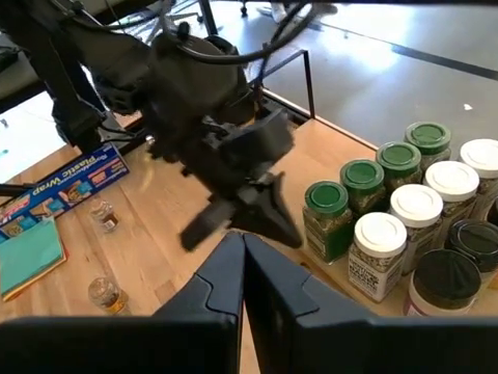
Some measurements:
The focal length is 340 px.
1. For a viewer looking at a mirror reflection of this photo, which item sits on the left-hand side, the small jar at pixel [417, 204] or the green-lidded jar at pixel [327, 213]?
The small jar
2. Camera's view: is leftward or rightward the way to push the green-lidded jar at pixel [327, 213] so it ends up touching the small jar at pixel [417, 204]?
Rightward
